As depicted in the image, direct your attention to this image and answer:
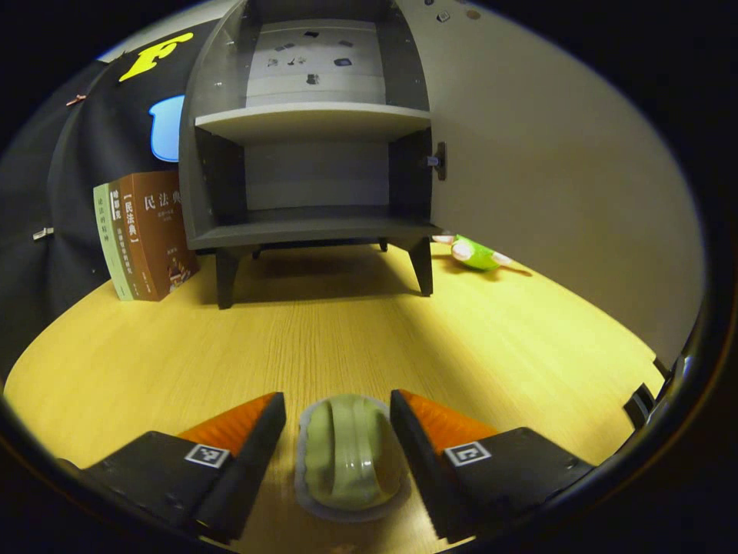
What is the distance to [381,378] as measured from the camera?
227 millimetres

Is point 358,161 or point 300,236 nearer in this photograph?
point 300,236

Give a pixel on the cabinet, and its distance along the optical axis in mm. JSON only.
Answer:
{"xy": [306, 154], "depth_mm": 469}

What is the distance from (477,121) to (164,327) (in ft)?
1.645

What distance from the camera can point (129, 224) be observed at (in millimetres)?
253

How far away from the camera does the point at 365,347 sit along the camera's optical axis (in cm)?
27.2

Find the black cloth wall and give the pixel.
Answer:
(36, 200)

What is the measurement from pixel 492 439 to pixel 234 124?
1.417ft

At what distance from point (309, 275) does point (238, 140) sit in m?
0.334

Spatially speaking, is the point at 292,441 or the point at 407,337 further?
the point at 407,337

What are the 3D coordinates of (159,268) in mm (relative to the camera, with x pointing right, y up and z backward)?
(-372, 20, -323)

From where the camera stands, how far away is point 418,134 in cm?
34.8

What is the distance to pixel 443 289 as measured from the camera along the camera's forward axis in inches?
16.60

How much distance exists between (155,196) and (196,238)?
7.31 inches

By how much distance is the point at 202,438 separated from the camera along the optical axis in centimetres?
6.7

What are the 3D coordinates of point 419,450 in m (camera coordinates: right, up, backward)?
(0.025, -0.084, -0.080)

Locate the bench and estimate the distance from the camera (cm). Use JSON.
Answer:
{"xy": [167, 362], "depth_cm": 20.0}

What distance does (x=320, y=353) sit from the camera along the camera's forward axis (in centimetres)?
25.6

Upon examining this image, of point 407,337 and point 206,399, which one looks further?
point 407,337

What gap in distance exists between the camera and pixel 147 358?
194mm
